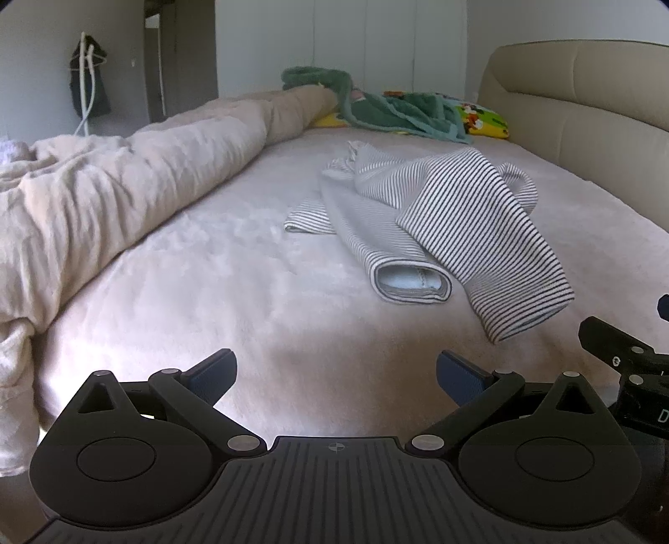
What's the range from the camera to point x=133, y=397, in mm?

77

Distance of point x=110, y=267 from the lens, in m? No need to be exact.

0.30

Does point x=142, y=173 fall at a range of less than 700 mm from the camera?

Yes

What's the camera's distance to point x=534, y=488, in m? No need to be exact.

0.04

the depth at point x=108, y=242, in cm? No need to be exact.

29

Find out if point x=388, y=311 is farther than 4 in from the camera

Yes

